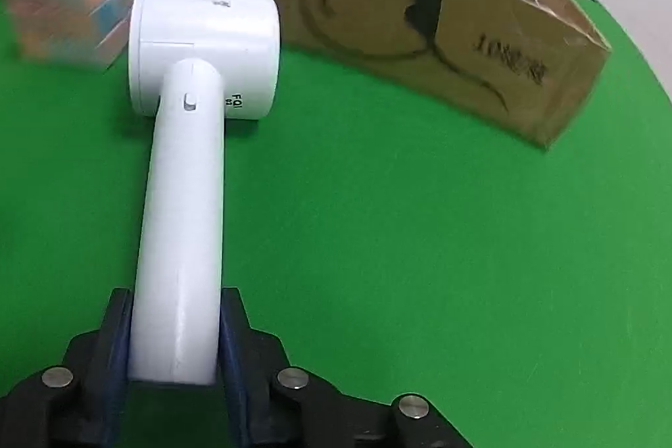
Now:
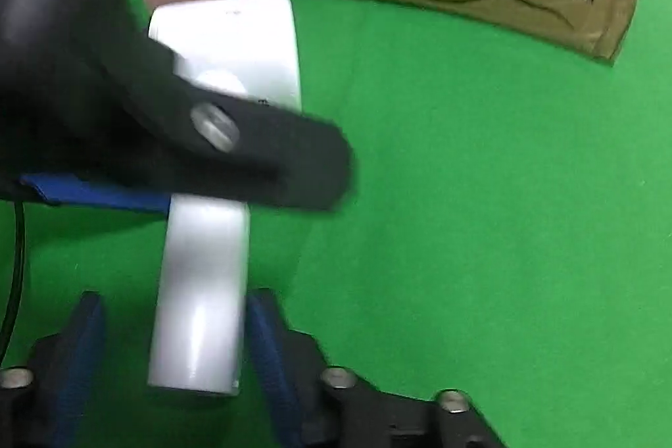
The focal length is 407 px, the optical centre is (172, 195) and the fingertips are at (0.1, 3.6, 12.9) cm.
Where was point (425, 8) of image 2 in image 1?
[332, 61]
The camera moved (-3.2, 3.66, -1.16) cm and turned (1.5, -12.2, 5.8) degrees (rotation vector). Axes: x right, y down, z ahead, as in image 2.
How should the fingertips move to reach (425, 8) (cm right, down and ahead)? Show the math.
Same point in image 1: (332, 61)
Lens distortion: too large to triangulate
Depth by eye ~ 18.8 cm
Right of the camera ~ 15.0 cm
Down from the camera ~ -11.1 cm
From the fingertips = (right, down, depth) - fingertips = (15.0, -11.1, 18.8) - (0.1, 3.6, 12.9) = (14.9, -14.7, 5.9) cm
Between the fingers? no
